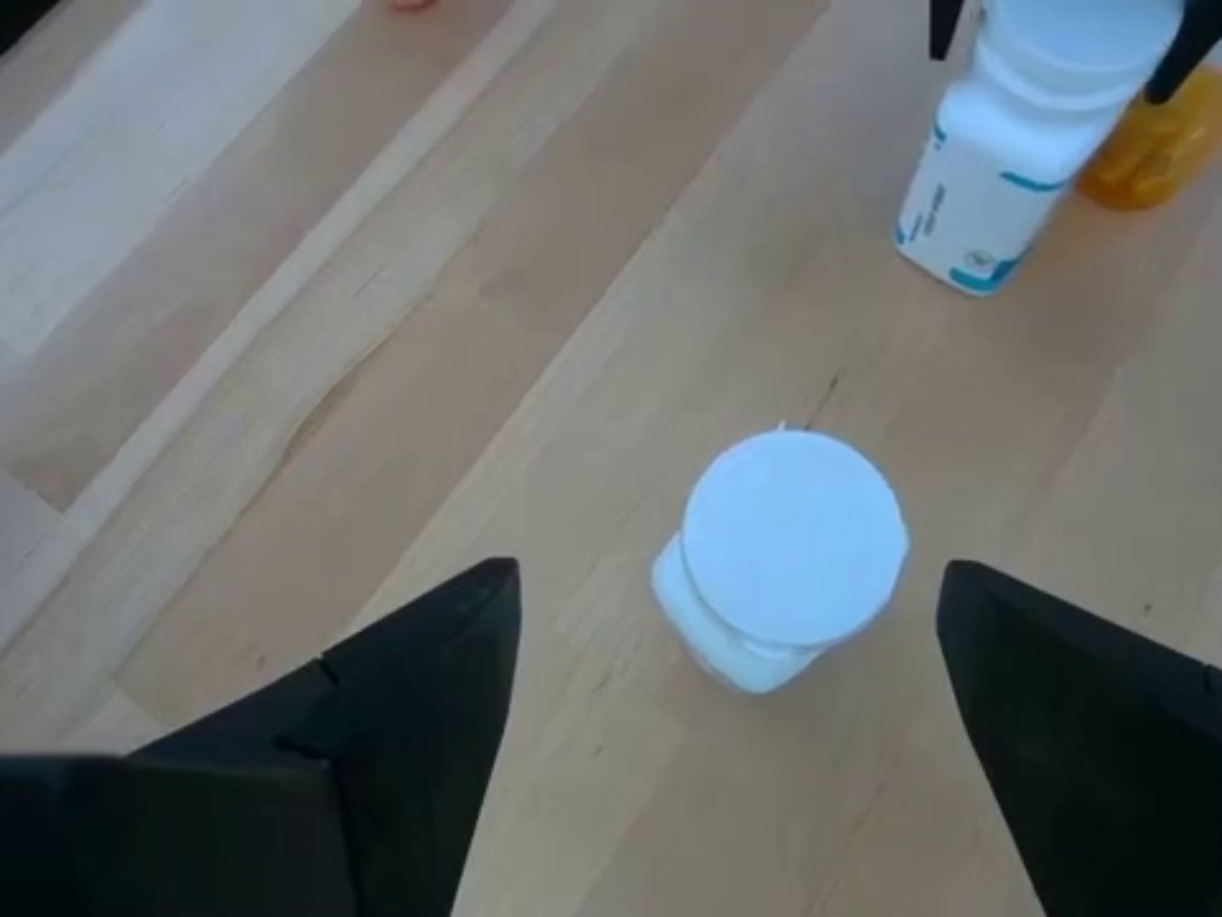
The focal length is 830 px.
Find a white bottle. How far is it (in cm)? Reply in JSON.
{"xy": [1067, 52], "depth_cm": 17.3}
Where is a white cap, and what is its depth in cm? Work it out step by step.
Position in the image: (790, 531)
Opposite edges: (716, 460), (872, 617)
Span in pixels = √((872 - 716)² + (617 - 460)²) = 221 px
Actual span ≈ 3.9 cm
Depth = focal length · actual span / span in pixels = 830 · 3.9 / 221 = 14.6 cm
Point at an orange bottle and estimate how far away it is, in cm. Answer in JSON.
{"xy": [1169, 136], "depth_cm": 22.7}
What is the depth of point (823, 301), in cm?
25.0
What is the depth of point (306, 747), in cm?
6.1
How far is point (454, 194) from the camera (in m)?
0.268
